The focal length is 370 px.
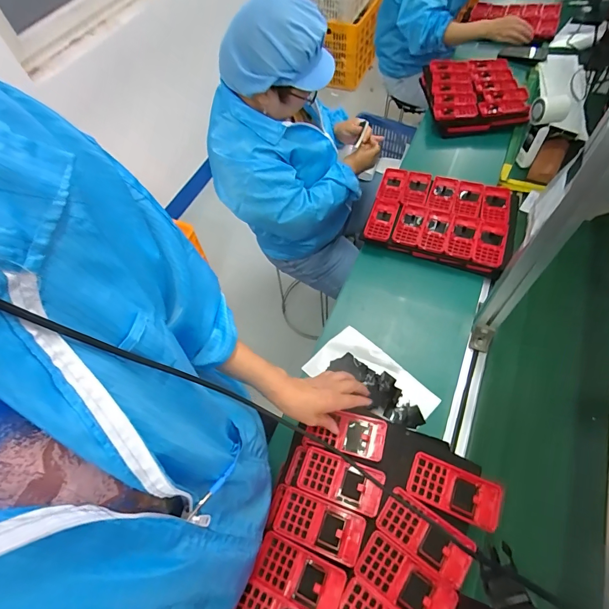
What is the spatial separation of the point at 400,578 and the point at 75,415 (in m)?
0.481

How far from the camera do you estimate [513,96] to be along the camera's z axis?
1194 mm

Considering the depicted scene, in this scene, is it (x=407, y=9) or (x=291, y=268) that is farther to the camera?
(x=407, y=9)

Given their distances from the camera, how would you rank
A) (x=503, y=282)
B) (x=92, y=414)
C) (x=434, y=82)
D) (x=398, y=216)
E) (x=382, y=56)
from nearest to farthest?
(x=92, y=414) → (x=503, y=282) → (x=398, y=216) → (x=434, y=82) → (x=382, y=56)

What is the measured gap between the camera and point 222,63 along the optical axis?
2.569 ft

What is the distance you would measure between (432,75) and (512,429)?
124.1cm

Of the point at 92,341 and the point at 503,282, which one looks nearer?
the point at 92,341

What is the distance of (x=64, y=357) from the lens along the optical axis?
0.233m

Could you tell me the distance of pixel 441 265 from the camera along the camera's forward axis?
0.906 meters

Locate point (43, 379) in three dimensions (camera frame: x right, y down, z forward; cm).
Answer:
(-15.6, 4.5, 21.9)

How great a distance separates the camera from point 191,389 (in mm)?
346

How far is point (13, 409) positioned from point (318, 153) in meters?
0.906

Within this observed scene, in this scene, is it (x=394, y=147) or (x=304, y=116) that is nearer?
(x=304, y=116)

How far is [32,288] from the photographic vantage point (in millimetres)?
224

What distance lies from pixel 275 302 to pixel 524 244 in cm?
126.8

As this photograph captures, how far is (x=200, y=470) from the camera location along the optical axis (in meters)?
0.355

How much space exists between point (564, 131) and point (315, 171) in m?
0.730

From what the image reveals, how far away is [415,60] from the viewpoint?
63.61 inches

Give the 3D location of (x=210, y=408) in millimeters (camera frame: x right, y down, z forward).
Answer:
(-98, 109, 381)

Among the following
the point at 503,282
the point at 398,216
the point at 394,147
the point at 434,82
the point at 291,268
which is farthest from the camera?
the point at 394,147

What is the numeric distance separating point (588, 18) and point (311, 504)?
2285mm

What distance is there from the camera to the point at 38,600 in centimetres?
21.9

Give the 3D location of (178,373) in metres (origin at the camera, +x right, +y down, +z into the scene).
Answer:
(-0.110, 0.060, 0.320)
